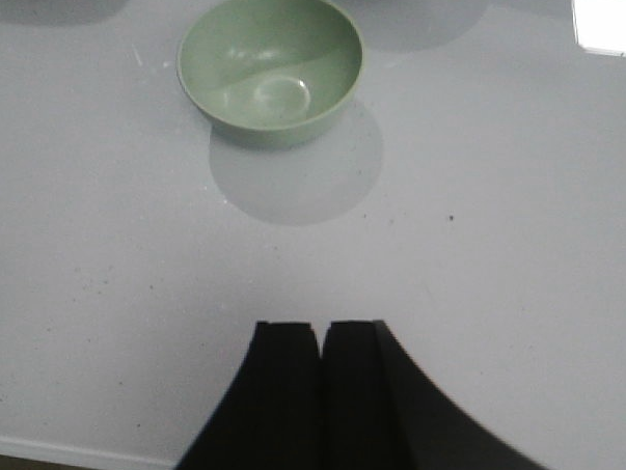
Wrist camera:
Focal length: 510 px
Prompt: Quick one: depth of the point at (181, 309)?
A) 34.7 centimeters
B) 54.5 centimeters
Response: A

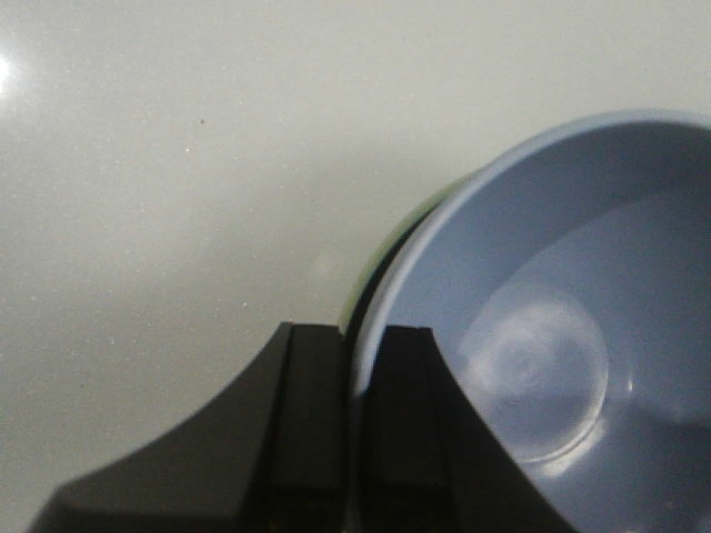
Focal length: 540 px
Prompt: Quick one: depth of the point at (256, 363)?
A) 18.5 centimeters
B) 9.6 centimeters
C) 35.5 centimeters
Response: B

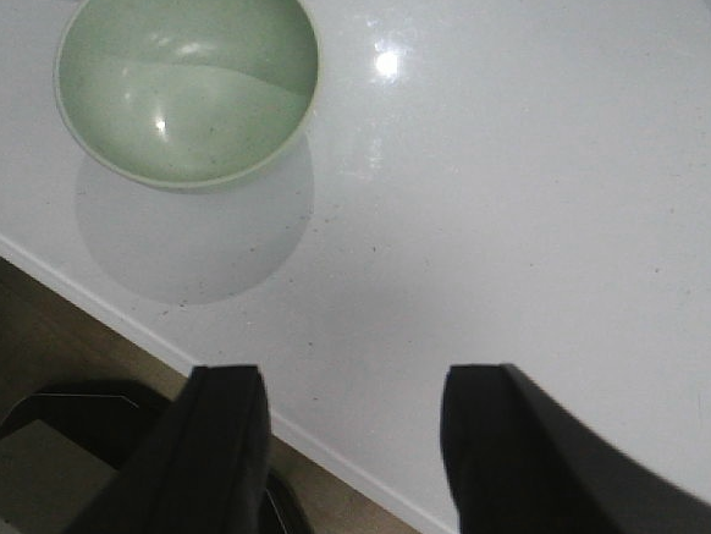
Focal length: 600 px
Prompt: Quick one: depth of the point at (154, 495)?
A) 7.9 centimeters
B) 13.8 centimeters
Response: A

